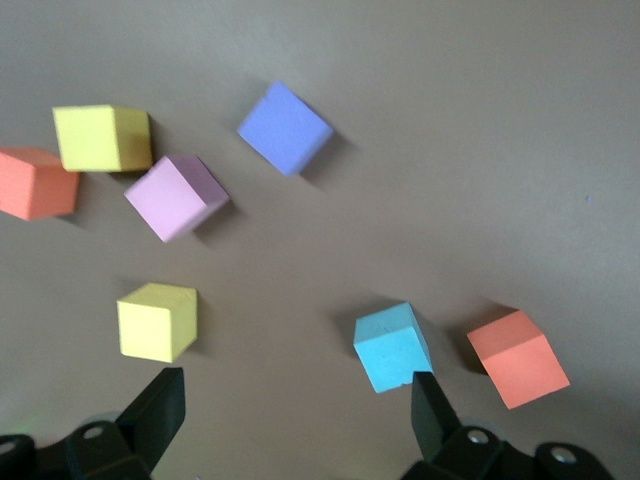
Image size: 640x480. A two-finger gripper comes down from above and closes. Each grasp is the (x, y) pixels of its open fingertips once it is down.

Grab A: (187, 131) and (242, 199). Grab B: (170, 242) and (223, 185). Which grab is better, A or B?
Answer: B

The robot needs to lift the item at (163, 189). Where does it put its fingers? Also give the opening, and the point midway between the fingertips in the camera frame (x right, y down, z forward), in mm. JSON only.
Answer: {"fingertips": [[150, 168], [205, 230]], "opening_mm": 85, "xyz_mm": [-151, -47, 403]}

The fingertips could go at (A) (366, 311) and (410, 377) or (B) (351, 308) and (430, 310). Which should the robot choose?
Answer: A

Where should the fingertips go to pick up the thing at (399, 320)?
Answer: [[356, 356], [430, 332]]

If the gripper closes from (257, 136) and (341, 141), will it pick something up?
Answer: No

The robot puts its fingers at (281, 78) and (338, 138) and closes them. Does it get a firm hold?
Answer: Yes

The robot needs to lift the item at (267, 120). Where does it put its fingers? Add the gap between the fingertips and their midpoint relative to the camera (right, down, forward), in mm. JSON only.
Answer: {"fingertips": [[246, 145], [334, 118]], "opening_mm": 90, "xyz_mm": [-32, -108, 371]}

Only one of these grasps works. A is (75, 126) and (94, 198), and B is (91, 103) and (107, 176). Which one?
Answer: B

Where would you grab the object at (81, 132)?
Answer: [[92, 95], [109, 183]]

